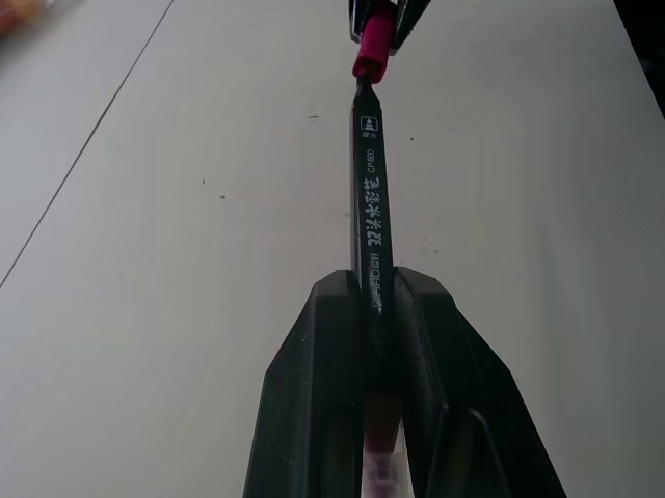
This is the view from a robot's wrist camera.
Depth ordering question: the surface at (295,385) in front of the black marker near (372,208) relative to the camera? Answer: Yes.
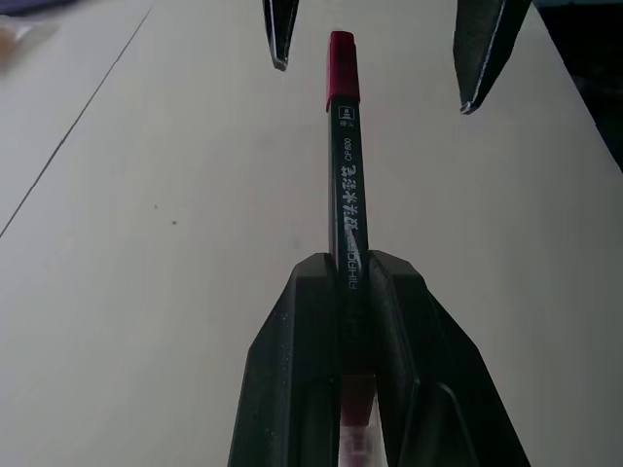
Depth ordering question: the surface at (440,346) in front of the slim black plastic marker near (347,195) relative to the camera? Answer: Yes.
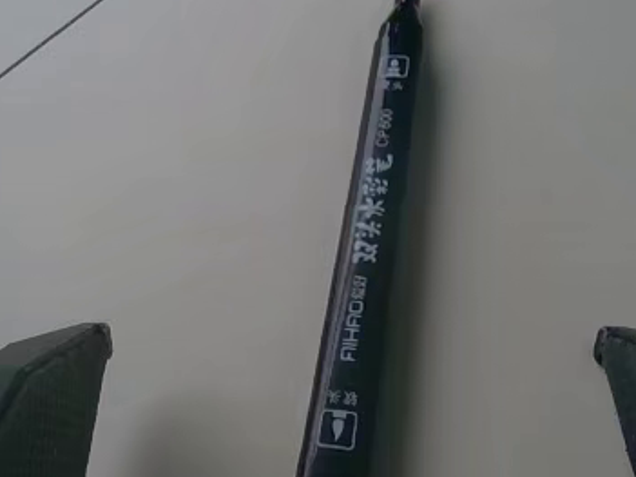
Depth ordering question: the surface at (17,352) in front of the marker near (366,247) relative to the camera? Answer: Yes.
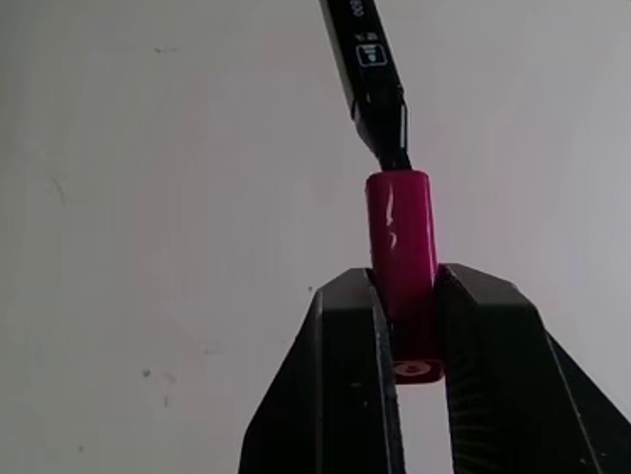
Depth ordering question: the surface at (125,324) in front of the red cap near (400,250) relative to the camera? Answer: No.
